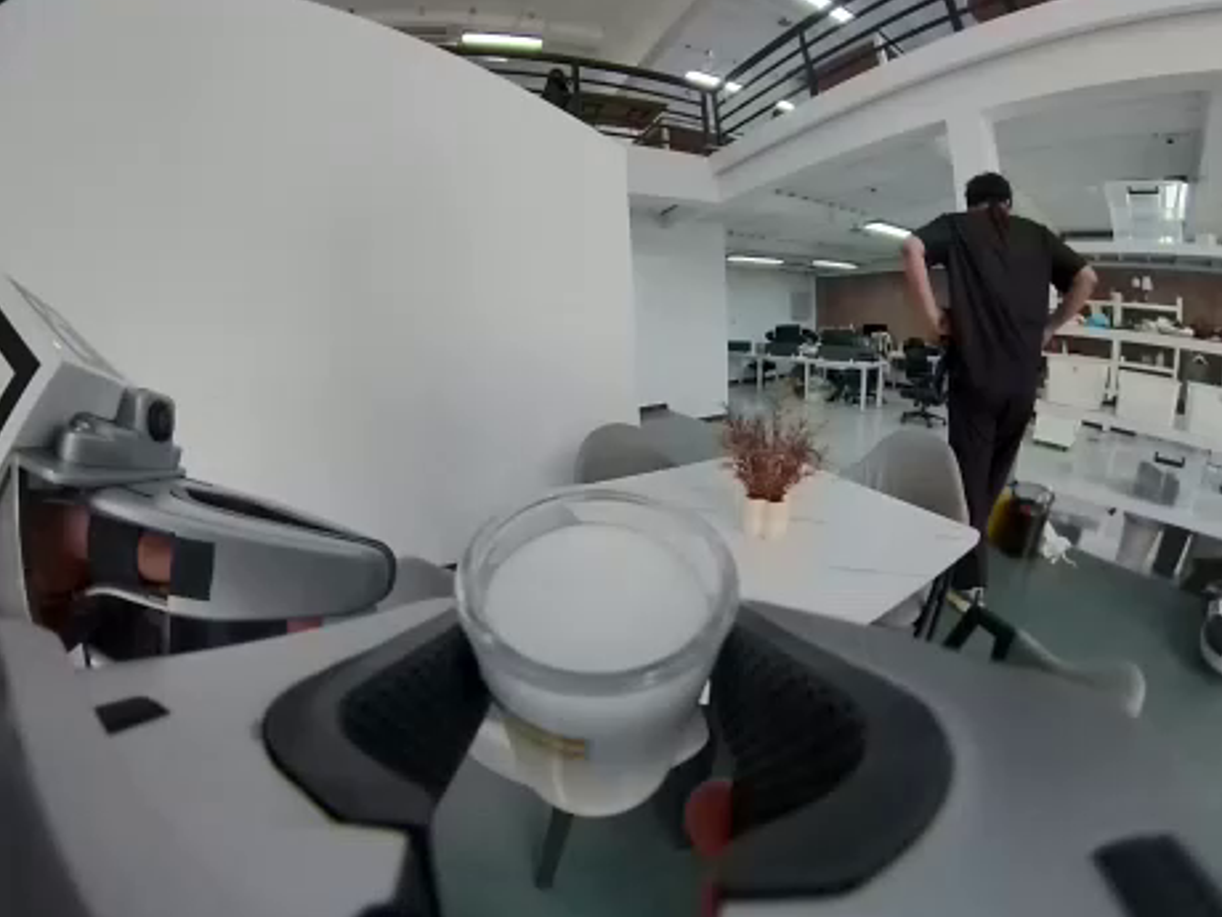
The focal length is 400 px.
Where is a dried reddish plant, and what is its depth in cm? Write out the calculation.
Position in the image: (771, 445)
Endpoints: (730, 465), (813, 437)
Apparent size = sqrt((813 - 730)^2 + (465 - 437)^2) = 88 px
True size: about 15.8 cm
Distance = focal length * true size / apparent size = 400 * 15.8 / 88 = 71.8 cm
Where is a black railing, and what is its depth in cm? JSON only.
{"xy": [641, 104], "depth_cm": 349.3}
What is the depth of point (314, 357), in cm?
134.9
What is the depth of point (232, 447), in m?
1.272
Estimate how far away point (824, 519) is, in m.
0.767
